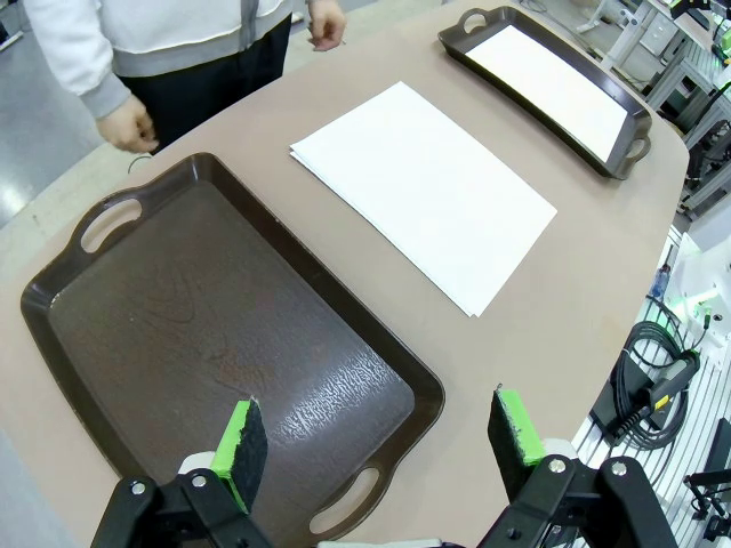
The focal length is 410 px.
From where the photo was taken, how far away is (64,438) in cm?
32.3

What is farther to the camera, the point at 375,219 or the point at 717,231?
the point at 717,231

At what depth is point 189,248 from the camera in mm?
418

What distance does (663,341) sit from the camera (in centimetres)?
64.6

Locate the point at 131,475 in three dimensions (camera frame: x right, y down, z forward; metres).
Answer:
(-0.217, 0.182, 0.312)

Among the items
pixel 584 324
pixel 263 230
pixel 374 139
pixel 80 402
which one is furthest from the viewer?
pixel 374 139

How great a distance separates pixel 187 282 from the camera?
1.324 ft

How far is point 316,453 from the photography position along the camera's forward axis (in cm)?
36.3

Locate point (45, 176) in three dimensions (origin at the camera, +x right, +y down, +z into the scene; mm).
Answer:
(-1347, -435, 1329)

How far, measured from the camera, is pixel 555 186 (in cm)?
54.5

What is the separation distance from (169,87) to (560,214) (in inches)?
24.82

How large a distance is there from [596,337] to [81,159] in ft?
6.010

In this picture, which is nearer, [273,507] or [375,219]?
[273,507]

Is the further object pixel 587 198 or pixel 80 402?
pixel 587 198

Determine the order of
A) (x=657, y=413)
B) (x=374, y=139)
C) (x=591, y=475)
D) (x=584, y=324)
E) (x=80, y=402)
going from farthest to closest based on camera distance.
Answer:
(x=657, y=413)
(x=374, y=139)
(x=584, y=324)
(x=80, y=402)
(x=591, y=475)

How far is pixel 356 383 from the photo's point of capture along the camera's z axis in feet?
1.298

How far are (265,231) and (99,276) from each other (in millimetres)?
194

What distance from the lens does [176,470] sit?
0.333 metres

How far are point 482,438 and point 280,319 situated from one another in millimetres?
242

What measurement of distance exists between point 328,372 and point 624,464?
0.328 metres

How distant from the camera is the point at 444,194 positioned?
19.74 inches

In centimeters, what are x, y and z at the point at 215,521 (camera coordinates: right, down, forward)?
(-3.2, 5.1, 7.4)

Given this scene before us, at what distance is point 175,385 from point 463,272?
1.089 feet
